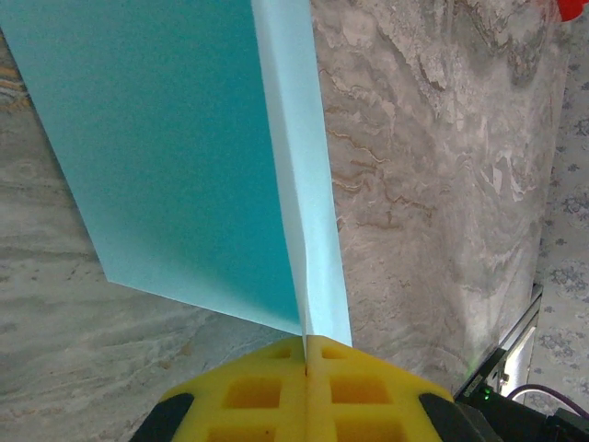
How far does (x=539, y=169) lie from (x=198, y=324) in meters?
0.47

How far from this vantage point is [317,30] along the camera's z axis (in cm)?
14.1

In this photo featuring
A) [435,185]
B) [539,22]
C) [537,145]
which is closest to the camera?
[435,185]

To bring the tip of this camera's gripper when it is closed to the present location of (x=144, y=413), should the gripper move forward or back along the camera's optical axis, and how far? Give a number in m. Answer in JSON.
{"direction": "forward", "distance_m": 0.022}

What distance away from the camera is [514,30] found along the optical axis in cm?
29.8

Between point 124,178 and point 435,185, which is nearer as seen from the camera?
point 124,178

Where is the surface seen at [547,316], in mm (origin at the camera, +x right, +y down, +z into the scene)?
(404, 154, 581)

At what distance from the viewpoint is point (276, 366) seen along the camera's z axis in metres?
0.07

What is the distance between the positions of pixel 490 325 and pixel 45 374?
41.9cm

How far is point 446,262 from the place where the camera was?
0.28 metres

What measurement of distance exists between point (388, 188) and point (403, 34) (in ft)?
0.26

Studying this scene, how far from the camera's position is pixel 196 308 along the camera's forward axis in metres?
0.12

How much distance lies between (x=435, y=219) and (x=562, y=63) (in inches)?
13.85

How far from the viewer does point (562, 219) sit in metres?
0.55

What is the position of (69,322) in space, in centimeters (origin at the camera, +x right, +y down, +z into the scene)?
(-6.1, 2.7, 9.5)

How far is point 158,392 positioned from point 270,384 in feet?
0.22

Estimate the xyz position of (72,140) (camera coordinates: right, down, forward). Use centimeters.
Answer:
(-5.1, -1.8, 8.0)

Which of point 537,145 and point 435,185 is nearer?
point 435,185

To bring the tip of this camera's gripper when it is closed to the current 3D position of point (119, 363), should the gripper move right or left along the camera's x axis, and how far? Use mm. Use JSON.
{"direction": "left", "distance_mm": 55}

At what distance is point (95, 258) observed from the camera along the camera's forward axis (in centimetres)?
9.7

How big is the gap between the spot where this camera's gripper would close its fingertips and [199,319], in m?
0.05

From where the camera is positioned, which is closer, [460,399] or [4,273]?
[4,273]

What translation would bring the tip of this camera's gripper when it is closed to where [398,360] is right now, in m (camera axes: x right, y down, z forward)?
(0.067, 0.059, 0.151)

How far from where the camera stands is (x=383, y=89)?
179 millimetres

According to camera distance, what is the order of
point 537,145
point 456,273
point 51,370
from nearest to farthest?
1. point 51,370
2. point 456,273
3. point 537,145

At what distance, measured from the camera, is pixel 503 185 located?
0.35m

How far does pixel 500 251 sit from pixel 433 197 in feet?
0.61
